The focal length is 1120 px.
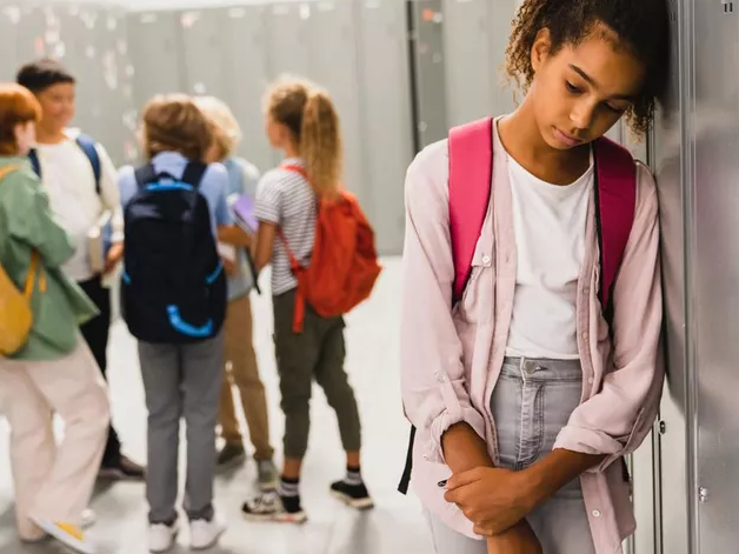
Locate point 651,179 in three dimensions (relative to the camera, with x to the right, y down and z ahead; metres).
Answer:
(0.44, -0.15, 1.77)

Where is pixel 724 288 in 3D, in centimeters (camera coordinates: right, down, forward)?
(42, 1, 135)

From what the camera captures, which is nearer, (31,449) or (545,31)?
(545,31)

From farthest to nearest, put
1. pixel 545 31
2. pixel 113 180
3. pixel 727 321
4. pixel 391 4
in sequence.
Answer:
pixel 391 4, pixel 113 180, pixel 545 31, pixel 727 321

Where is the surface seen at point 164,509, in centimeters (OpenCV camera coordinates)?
(-69, 78, 376)

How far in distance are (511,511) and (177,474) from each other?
234 cm

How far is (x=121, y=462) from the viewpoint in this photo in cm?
447

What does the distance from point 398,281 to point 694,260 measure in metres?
6.38

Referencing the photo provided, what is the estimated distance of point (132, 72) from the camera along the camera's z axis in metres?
8.15

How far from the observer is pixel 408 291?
5.63 ft

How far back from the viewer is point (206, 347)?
3.62 m

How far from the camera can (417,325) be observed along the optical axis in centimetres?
170

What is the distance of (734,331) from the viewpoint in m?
1.33

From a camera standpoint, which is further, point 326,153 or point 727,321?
point 326,153

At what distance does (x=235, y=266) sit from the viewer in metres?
4.08

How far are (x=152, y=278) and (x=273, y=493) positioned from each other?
1040 mm

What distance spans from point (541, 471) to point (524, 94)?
2.18 feet

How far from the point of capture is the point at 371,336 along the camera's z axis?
255 inches

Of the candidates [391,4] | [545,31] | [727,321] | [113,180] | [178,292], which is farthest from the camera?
[391,4]

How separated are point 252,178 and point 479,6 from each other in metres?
4.23

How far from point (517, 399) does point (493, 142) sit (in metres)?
0.39

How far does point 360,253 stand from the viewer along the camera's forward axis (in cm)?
385

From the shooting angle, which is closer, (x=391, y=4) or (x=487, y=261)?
(x=487, y=261)
